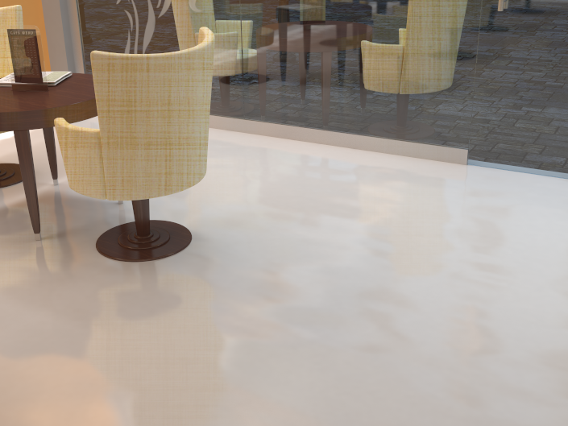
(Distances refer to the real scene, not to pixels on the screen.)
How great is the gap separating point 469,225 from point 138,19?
10.1 feet

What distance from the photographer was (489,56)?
4.24 meters

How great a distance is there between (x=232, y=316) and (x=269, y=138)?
2445mm

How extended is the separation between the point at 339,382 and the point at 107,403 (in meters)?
0.79

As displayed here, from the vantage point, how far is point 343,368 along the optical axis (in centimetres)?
256

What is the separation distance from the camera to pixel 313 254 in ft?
11.2

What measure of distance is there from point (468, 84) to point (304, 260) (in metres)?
1.75

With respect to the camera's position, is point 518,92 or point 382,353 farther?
point 518,92

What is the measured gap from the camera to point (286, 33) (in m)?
4.82

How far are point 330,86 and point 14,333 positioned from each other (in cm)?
278

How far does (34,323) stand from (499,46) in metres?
2.98

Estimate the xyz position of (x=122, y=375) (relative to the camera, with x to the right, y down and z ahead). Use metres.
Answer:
(-0.57, 0.58, 2.52)

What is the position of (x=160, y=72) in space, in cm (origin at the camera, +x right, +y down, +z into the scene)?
(-50, -57, 290)

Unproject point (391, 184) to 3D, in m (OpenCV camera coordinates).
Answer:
(0.63, -0.17, 4.23)

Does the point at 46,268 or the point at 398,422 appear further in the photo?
the point at 46,268

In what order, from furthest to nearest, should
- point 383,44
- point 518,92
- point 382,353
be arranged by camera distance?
point 383,44
point 518,92
point 382,353

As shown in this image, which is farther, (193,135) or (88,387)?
(193,135)

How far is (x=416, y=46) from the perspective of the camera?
443 cm

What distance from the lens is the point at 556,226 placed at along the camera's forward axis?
3663mm

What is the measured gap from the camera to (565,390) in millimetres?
2446

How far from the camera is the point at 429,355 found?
8.64 ft

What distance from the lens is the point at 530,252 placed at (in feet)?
11.2

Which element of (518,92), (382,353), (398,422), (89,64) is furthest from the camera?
(89,64)
